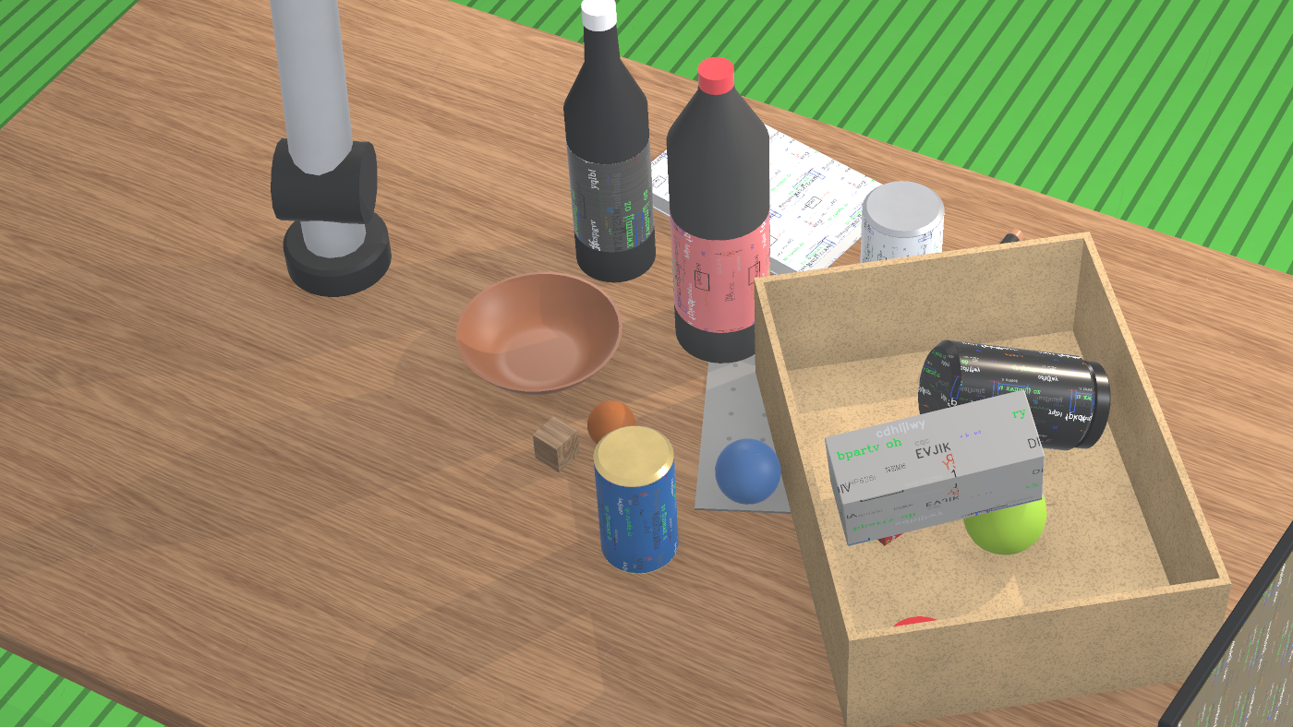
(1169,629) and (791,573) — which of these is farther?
(791,573)

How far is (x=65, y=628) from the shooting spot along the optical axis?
6.796 feet

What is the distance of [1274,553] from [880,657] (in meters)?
0.47

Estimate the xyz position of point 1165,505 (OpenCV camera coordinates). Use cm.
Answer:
(42.6, 11.7, 202.8)

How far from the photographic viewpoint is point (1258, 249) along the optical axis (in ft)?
11.79

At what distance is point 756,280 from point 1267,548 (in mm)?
489

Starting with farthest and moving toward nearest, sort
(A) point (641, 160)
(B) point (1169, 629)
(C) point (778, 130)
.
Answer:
(C) point (778, 130)
(A) point (641, 160)
(B) point (1169, 629)

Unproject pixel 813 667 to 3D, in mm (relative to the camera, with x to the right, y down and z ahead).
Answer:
(136, 248, 2012)

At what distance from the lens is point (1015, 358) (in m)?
2.06

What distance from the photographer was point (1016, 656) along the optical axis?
1925 mm

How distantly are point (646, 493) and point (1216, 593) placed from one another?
18.00 inches

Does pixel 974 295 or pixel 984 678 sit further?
pixel 974 295

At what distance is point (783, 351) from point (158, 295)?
602 millimetres

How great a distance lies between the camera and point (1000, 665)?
193.1cm

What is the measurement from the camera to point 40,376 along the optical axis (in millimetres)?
2274

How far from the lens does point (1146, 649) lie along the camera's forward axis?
1945mm

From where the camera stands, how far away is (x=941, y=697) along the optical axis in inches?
76.75

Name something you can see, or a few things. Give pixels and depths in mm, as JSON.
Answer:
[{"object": "ball", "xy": [747, 471], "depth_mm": 2090}, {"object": "block", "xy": [556, 444], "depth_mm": 2149}]
